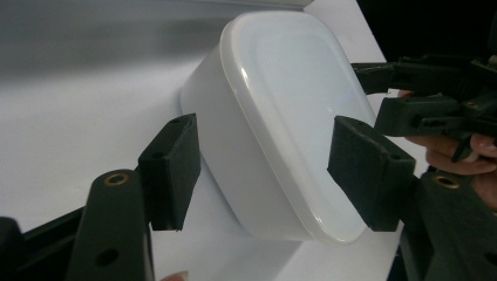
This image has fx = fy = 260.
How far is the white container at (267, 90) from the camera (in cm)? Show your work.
True size ≈ 11.1 cm
Edges: (233, 20), (340, 243)
Size in the image = √((340 - 233)² + (243 - 20)²) = 247 px
Depth = focal length · true size / size in the image = 260 · 11.1 / 247 = 11.7 cm
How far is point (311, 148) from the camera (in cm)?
12.2
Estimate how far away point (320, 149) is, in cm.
12.7
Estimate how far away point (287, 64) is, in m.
0.130
